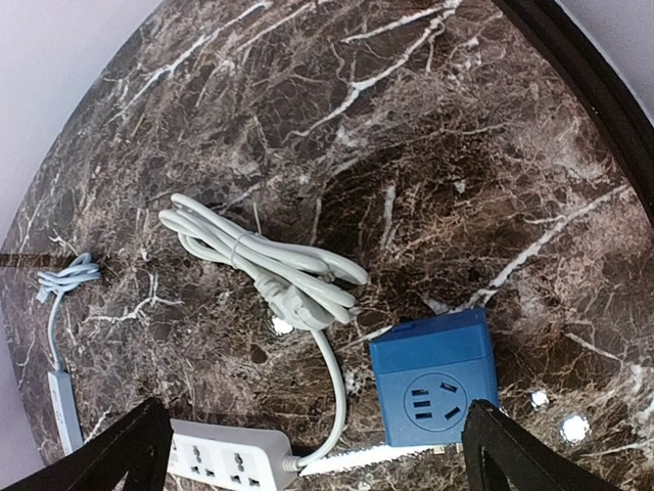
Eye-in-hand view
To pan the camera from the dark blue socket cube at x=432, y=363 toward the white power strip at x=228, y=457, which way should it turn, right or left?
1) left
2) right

1) left

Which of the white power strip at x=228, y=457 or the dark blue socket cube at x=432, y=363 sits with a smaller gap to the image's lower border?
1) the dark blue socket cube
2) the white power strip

2) the white power strip

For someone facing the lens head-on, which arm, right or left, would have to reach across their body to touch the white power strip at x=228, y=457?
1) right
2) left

2) left

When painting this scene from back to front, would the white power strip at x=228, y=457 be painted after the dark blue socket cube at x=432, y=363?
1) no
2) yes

1) no

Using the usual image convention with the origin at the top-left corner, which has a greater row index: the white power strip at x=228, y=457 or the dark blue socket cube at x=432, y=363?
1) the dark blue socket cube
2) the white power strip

2) the white power strip

